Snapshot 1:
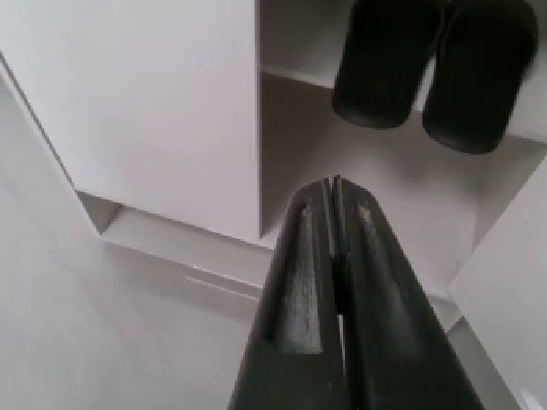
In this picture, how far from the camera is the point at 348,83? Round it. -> 0.44 m
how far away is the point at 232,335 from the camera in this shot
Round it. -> 0.68 m
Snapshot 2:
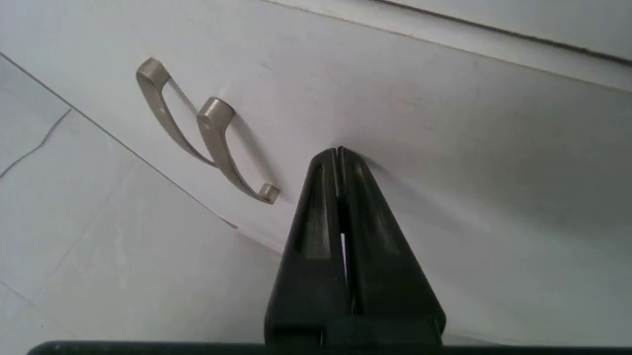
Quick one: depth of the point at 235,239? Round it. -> 0.80 m
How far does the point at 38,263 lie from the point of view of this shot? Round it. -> 0.87 m
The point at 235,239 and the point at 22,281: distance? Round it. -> 0.60 m
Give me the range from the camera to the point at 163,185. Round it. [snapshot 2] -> 0.88 m
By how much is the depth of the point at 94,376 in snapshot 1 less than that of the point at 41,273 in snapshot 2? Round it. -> 0.19 m
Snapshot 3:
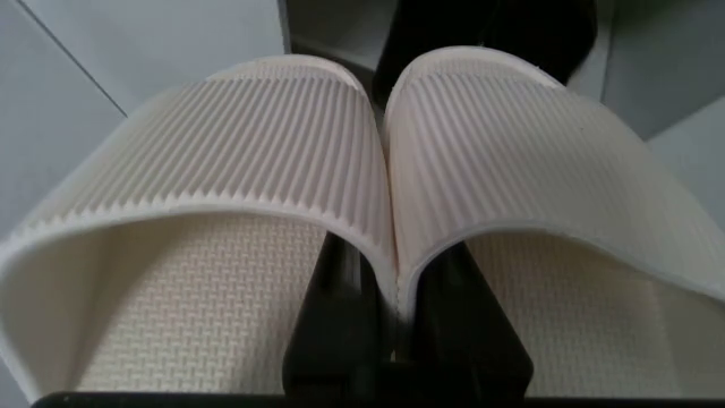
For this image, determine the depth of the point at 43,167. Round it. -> 0.63 m
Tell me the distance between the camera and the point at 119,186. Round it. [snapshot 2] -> 0.91 m
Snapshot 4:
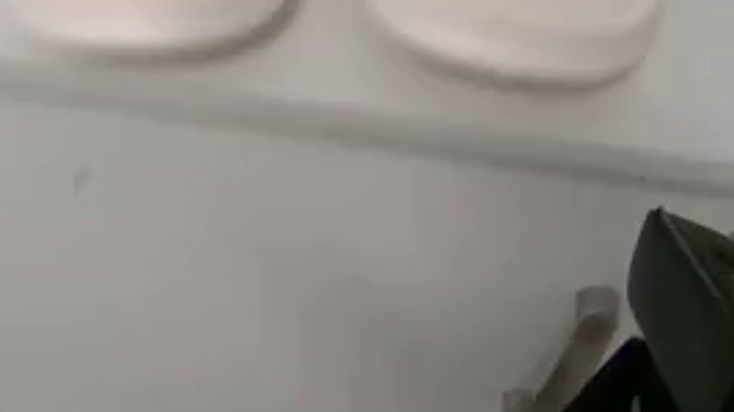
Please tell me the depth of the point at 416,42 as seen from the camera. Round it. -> 0.24 m
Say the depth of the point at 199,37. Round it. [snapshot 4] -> 0.23 m
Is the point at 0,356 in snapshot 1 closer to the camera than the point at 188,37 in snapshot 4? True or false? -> false
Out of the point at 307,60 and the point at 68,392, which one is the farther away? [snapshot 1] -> the point at 68,392
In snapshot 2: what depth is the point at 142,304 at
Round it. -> 0.78 m
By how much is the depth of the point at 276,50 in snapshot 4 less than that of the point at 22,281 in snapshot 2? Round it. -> 0.62 m
